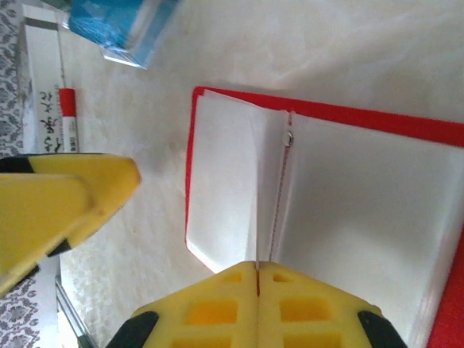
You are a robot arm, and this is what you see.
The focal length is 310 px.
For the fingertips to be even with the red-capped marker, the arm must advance 13.4 inches.
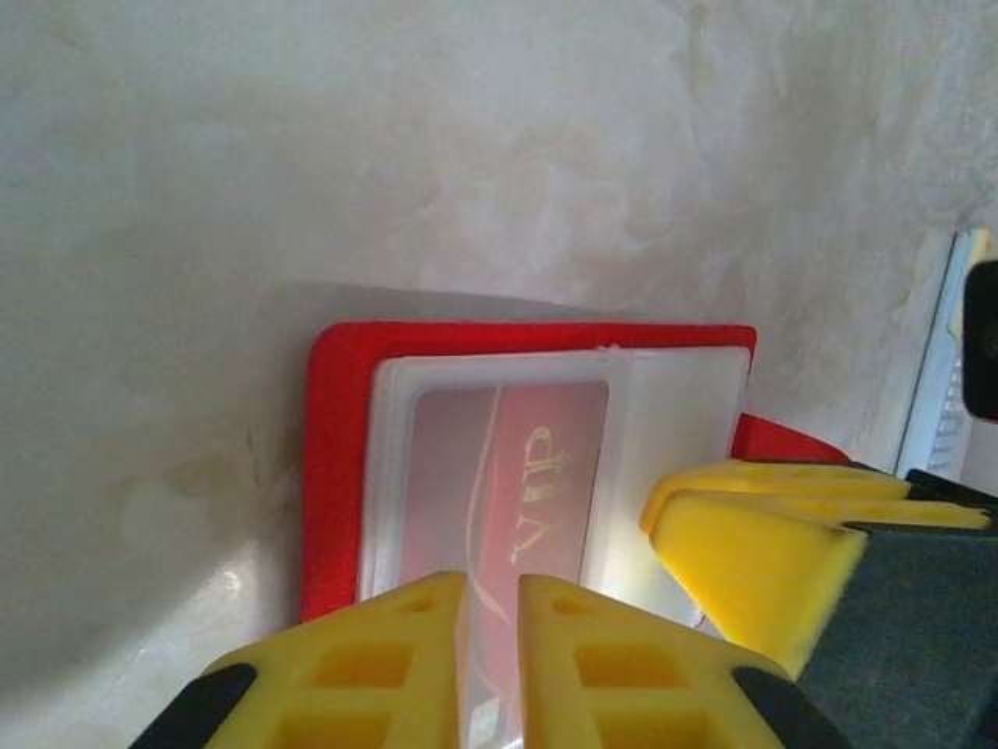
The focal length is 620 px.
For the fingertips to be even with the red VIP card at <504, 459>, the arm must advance 1.3 inches.
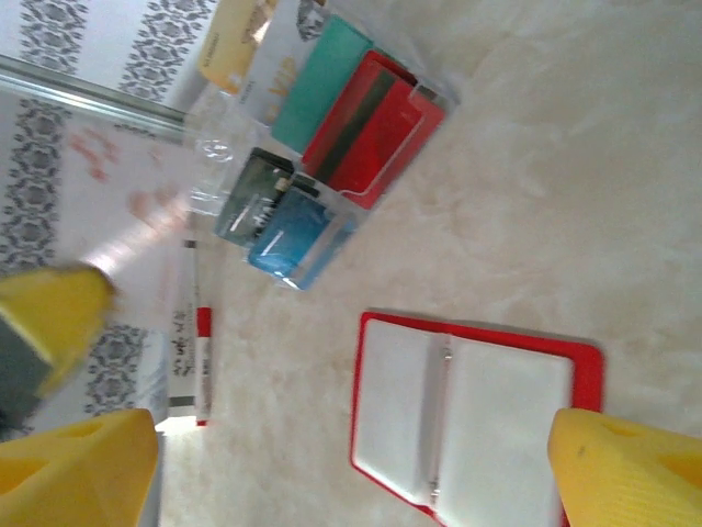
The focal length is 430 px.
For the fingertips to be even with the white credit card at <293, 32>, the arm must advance 8.9 inches.
